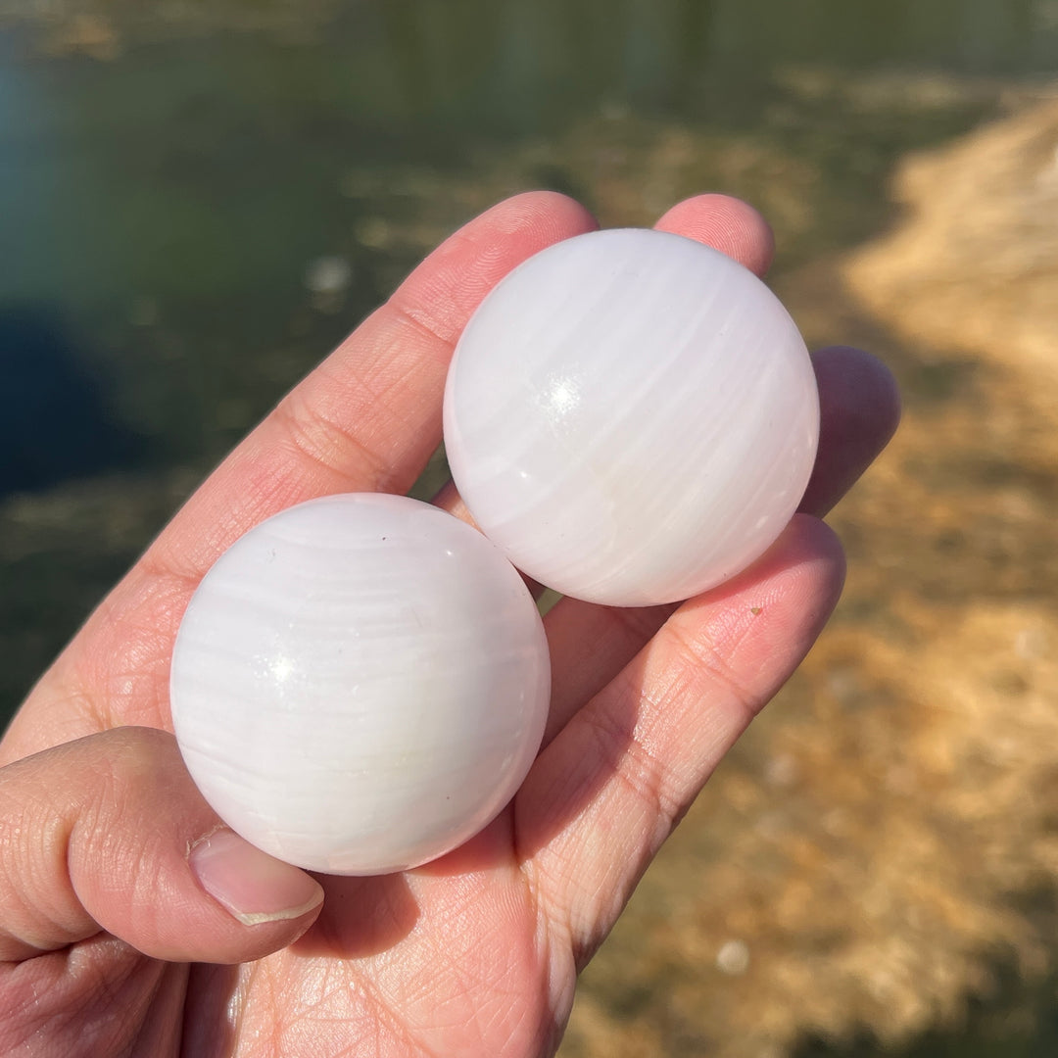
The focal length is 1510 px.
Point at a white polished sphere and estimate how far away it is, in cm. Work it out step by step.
Pixel: (632, 415)
Edges: (558, 245), (701, 591)
Apparent span = sqrt((701 - 558)^2 + (591 - 245)^2) = 374 px
True span ≈ 4.7 cm
Distance from the camera = focal length * true span / apparent span = 1510 * 4.7 / 374 = 19.0 cm
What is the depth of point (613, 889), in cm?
20.0
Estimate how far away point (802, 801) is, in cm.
27.5
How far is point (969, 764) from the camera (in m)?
0.275
